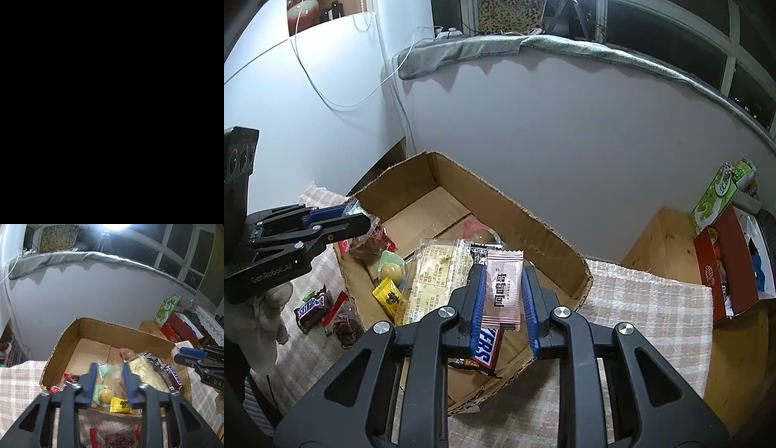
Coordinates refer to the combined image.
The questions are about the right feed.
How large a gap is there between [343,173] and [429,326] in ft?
2.11

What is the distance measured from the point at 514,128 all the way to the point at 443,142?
26.9 cm

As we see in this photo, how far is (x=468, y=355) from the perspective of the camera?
6.4 centimetres

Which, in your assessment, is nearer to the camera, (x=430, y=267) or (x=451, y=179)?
(x=430, y=267)

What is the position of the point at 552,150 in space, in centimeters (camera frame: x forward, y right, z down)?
(58.7, 15.0, -19.8)

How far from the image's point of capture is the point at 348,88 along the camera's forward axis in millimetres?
402

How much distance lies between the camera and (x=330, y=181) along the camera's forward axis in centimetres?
45.5

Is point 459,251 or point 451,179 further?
point 451,179

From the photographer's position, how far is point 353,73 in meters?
0.39

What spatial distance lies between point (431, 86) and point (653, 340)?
29.78 inches

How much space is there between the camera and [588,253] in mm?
895

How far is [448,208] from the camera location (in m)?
0.28

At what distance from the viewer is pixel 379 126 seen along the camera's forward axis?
0.58m

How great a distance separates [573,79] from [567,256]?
457mm

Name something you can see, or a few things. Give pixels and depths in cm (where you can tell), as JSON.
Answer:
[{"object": "cloth", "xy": [638, 297], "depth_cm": 18.9}, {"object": "green cup jelly", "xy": [393, 269], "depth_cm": 20.8}, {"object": "red box", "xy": [728, 265]}, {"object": "long clear cracker pack", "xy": [435, 273]}, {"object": "open cardboard box", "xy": [535, 228], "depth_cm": 19.1}, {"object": "green carton", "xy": [714, 196]}]

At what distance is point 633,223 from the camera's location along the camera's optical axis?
67.8 centimetres

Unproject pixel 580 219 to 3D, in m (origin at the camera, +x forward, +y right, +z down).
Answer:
(0.758, 0.298, 0.008)

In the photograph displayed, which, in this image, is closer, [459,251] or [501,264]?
[501,264]
